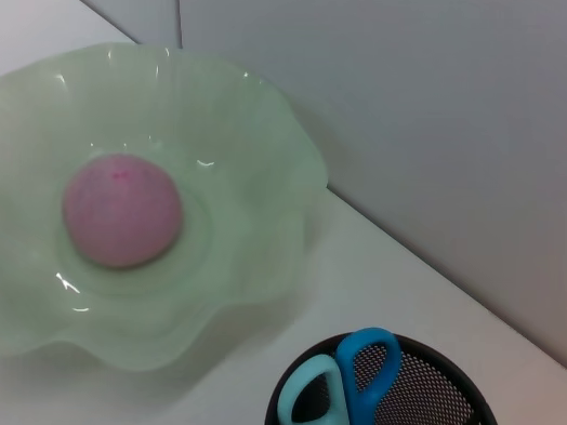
Q: What's the z-distance of the light-blue scissors at pixel column 352, row 387 from the camera?
A: 24 cm, roughly.
Q: The pale green fruit plate at pixel column 271, row 128 from the light-blue scissors at pixel column 352, row 387, distance?
A: Around 20 cm.
Q: camera to the pale green fruit plate at pixel column 271, row 128 distance pls
A: Estimated at 39 cm.
Q: Estimate the distance that separates the pink peach at pixel column 120, row 211 and point column 170, row 56.
A: Looks like 12 cm.
Q: Depth estimate for the pink peach at pixel column 120, row 211, please.
A: The depth is 35 cm.
Q: Estimate how far from the lens point column 535, row 302 is.
A: That's 36 cm.
